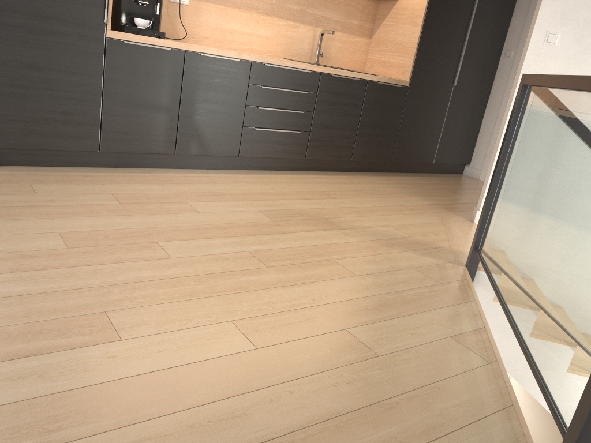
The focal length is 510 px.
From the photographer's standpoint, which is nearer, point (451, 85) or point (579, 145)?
point (579, 145)

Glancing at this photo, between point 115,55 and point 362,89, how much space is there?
6.64 feet

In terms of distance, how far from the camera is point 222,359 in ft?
5.09

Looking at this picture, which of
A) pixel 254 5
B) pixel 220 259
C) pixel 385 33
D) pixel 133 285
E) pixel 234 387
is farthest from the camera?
pixel 385 33

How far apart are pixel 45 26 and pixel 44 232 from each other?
1320mm

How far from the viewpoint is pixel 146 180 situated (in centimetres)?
321

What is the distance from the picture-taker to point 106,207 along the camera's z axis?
2621mm

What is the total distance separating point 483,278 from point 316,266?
3.29ft

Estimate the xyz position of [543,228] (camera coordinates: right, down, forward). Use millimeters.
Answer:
(867, 25, 1786)

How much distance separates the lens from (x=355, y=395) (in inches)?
58.8

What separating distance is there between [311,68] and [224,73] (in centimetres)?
73

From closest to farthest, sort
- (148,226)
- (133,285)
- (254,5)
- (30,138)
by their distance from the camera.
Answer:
(133,285) → (148,226) → (30,138) → (254,5)

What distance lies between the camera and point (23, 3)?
2.73 metres

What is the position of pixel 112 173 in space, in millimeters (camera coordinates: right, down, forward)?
(-1157, -304, 3233)

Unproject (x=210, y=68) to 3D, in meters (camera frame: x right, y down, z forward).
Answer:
(-0.57, -1.03, 3.44)

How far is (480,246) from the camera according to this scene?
2616 millimetres

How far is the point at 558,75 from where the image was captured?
6.30 feet

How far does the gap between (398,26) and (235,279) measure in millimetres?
3396

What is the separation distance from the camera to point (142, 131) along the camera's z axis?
10.9ft

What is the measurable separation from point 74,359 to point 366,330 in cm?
98

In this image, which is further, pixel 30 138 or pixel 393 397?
pixel 30 138

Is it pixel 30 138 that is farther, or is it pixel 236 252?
pixel 30 138

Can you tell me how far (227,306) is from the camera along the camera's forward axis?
186 centimetres
